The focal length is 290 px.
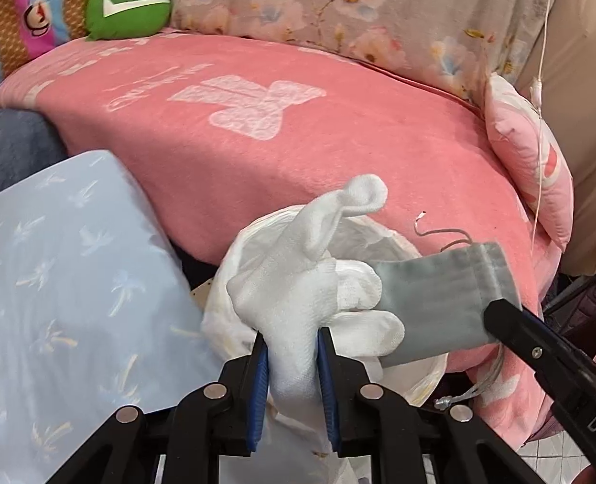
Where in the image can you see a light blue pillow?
[26, 293]

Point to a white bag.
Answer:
[389,245]

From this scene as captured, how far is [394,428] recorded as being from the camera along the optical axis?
0.192ft

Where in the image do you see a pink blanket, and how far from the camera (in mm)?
(289, 140), 395 mm

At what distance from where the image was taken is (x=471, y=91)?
0.715 meters

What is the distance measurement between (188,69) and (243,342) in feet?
1.964

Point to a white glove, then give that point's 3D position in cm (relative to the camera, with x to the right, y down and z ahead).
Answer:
[313, 274], at (0.6, 1.3, 12.2)

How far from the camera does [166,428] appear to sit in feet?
0.210

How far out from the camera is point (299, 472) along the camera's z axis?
17.4 centimetres

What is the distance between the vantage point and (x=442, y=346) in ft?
0.455

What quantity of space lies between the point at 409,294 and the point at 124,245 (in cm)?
28.0

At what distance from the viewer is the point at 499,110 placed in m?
0.478

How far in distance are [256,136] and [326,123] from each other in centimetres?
13.7

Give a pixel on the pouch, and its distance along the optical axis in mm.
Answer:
(437, 302), 148 mm

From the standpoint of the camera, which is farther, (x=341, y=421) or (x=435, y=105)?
(x=435, y=105)

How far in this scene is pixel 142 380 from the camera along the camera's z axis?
196 millimetres

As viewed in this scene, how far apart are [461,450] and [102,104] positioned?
60.4cm

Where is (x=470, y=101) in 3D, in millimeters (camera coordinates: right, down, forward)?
(544, -457, 740)

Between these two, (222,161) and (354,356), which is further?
(222,161)

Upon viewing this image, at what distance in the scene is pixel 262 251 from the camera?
336 mm

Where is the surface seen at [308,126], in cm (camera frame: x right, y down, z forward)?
(1.7, -18.1, 43.5)

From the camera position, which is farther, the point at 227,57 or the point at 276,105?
the point at 227,57
